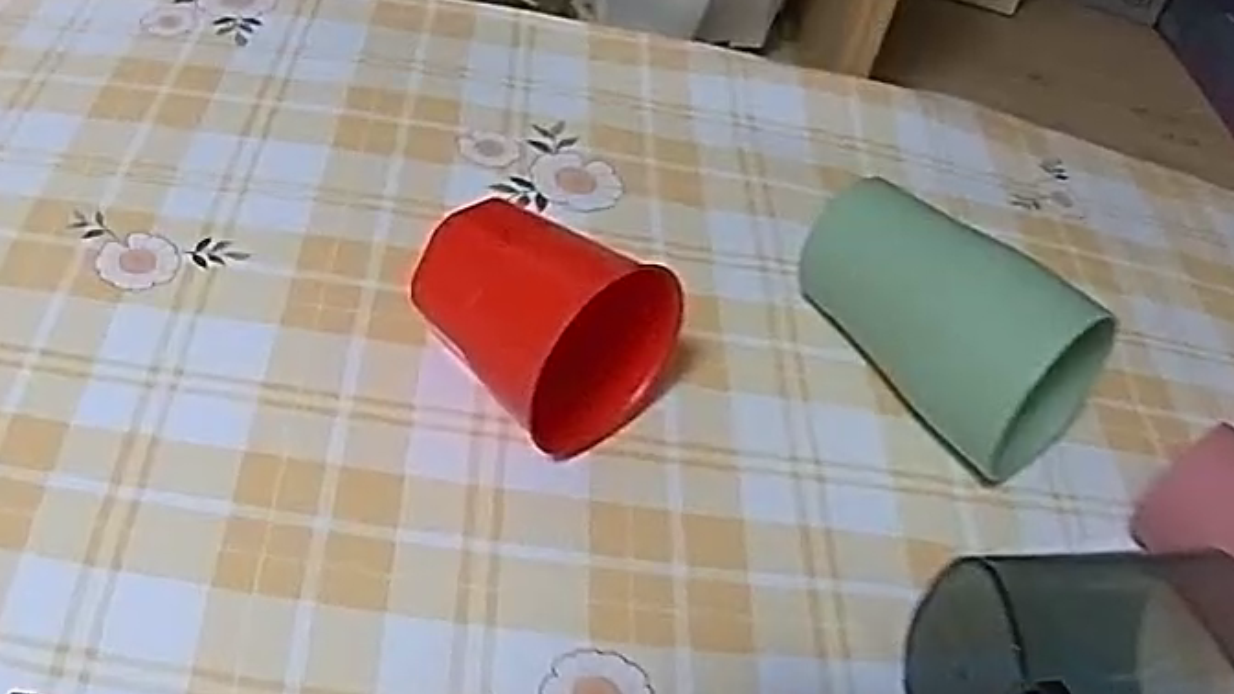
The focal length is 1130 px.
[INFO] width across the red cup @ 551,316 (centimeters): 5.5
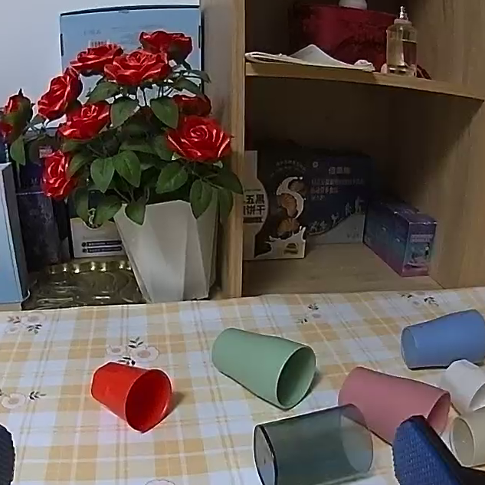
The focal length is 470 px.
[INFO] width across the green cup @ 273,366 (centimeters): 6.3
